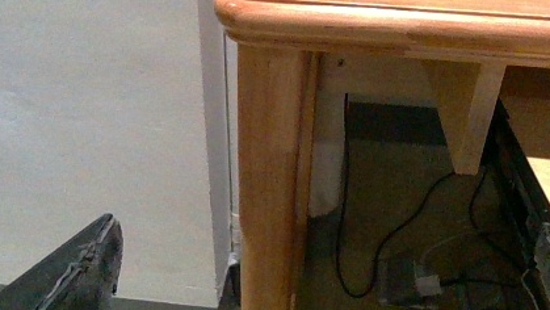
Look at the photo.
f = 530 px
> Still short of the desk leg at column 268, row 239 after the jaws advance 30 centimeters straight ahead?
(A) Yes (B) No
B
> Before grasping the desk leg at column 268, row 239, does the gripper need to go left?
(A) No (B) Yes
B
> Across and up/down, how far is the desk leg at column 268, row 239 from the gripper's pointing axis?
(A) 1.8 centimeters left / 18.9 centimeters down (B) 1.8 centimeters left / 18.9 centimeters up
A
